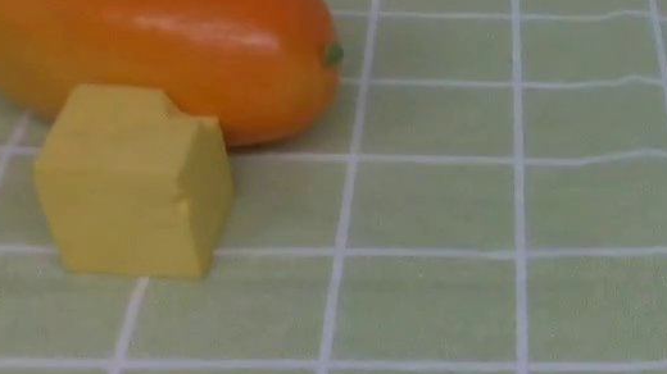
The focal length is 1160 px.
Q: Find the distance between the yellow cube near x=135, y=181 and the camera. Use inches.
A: The yellow cube near x=135, y=181 sits about 11.7 in away.
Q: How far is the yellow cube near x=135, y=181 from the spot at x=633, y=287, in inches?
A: About 5.1 in.
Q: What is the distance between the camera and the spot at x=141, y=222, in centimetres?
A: 30.5 cm, roughly.
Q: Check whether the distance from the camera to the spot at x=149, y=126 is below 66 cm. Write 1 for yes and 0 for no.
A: 1
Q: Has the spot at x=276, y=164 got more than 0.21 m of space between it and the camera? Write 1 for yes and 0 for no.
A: 1
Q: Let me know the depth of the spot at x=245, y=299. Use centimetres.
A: Looks like 30.9 cm.
